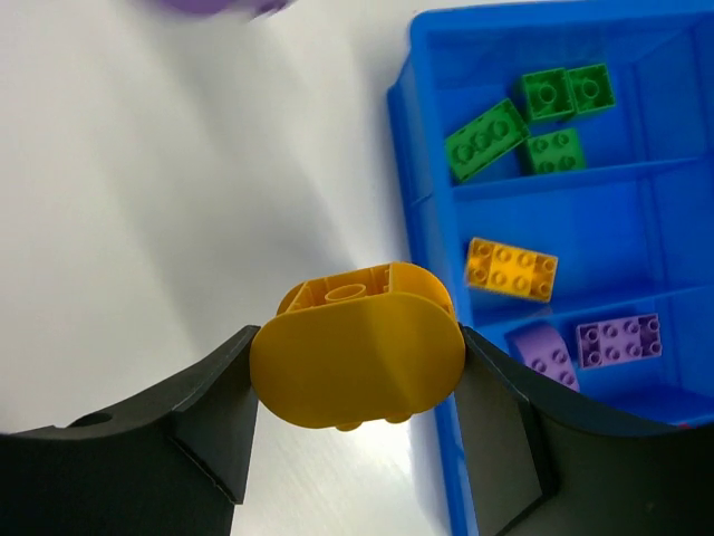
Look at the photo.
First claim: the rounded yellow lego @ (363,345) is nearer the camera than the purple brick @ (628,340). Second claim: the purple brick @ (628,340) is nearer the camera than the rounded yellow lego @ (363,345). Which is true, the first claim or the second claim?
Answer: the first claim
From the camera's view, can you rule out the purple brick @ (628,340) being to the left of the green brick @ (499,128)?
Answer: yes
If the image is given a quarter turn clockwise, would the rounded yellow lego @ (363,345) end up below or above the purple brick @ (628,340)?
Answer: above
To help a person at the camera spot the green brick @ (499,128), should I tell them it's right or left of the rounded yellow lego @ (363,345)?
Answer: right
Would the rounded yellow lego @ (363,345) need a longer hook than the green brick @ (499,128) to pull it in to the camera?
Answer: no
